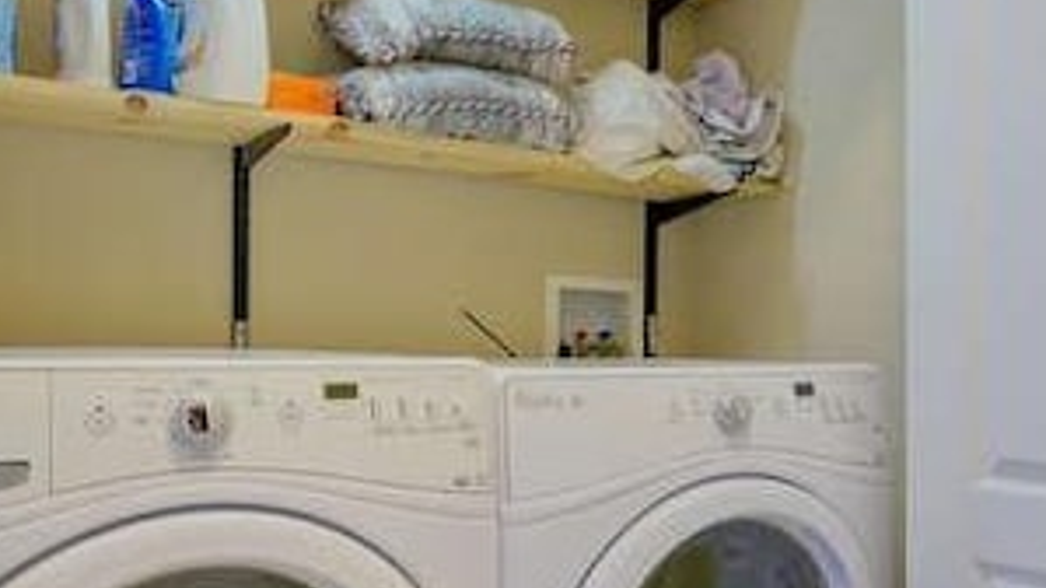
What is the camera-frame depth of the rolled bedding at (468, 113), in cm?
172.7
